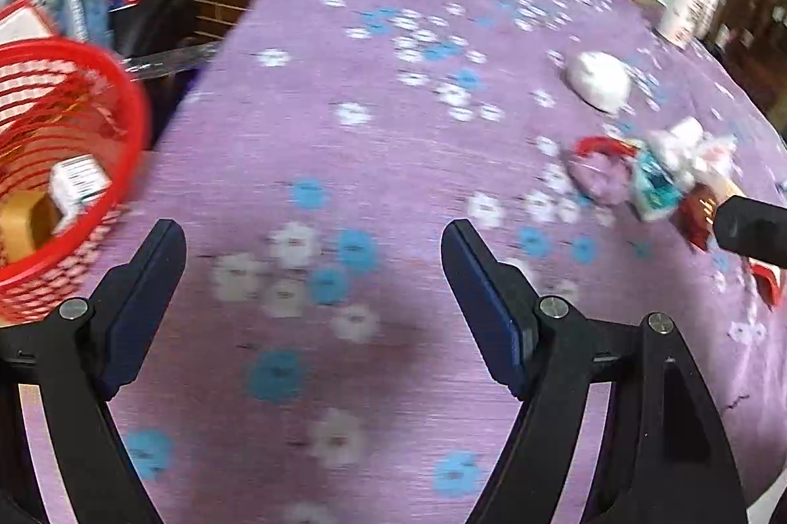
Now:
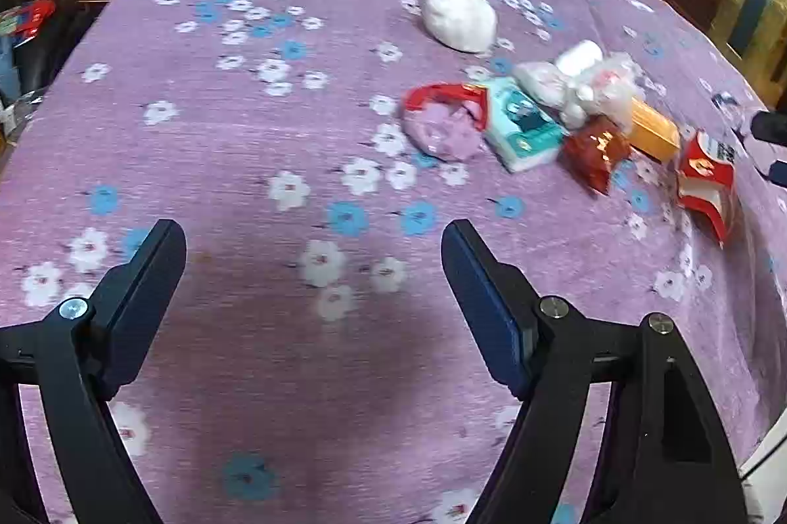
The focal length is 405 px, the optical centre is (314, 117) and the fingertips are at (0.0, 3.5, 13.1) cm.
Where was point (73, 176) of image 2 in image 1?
[270, 163]
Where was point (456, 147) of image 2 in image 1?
[614, 194]
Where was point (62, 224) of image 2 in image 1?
[260, 213]
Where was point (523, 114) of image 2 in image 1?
[654, 174]
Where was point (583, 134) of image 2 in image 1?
[693, 198]
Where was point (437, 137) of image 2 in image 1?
[600, 183]
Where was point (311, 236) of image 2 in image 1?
[508, 254]
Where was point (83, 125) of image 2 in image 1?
[271, 110]
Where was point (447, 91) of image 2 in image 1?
[613, 145]
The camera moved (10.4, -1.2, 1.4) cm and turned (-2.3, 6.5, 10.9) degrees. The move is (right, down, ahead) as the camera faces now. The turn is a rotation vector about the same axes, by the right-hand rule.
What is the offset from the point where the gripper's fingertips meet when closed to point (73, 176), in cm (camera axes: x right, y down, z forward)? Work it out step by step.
Same point in image 1: (270, 163)
Lens distortion: too large to triangulate
Depth by eye ≈ 22.5 cm
Right of the camera ≈ -15.5 cm
Down from the camera ≈ 3.8 cm
From the fingertips = (right, down, depth) − fingertips = (-15.5, 3.8, 22.5) − (0.0, 3.5, 13.1) = (-15.5, 0.3, 9.4) cm
Between the fingers? no
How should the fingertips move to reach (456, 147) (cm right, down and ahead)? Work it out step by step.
Same point in image 1: (614, 194)
Lens distortion: too large to triangulate
Depth by eye ≈ 23.5 cm
Right of the camera ≈ 8.6 cm
Down from the camera ≈ 1.8 cm
From the fingertips = (right, down, depth) − fingertips = (8.6, 1.8, 23.5) − (0.0, 3.5, 13.1) = (8.6, -1.7, 10.4) cm
Between the fingers? no
